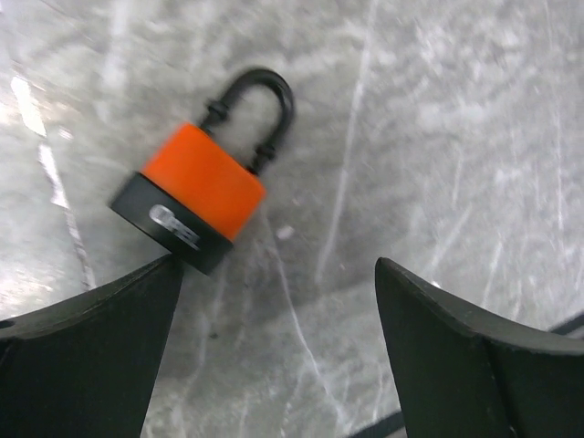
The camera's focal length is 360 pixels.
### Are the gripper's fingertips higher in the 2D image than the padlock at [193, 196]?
no

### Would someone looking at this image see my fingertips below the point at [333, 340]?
no

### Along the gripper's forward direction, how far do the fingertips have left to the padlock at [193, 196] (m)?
0.008

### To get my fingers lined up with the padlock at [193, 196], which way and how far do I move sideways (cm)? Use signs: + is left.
2.9

